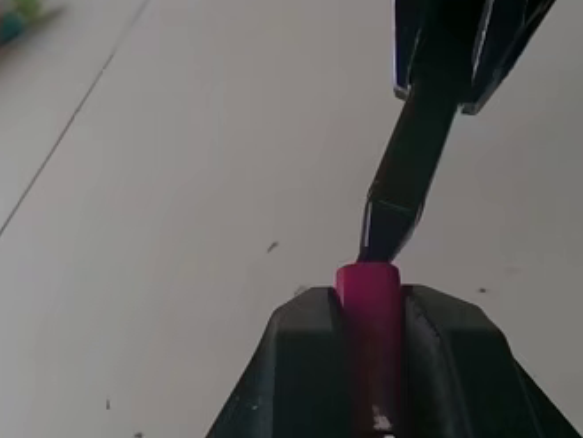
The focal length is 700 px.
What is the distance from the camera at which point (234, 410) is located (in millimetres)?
73

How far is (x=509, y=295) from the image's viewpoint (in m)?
0.216

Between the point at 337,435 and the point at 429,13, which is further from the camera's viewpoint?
the point at 429,13

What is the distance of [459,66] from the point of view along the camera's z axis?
0.436 ft

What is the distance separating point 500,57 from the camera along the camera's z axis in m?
0.130

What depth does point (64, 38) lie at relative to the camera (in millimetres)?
484

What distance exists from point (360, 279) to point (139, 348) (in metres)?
0.163

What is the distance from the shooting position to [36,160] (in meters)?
0.370

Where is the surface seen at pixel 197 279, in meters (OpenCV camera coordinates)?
(-0.035, 0.023, 0.262)

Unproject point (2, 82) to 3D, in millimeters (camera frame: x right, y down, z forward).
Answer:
(-188, -89, 460)

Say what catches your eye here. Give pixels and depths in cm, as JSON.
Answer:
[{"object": "small red cap", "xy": [369, 305], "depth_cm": 9.5}, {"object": "marker", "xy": [411, 176], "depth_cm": 12.1}]

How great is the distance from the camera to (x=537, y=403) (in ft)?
0.226

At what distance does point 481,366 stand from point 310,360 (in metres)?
0.018

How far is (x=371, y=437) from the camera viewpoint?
0.277 feet
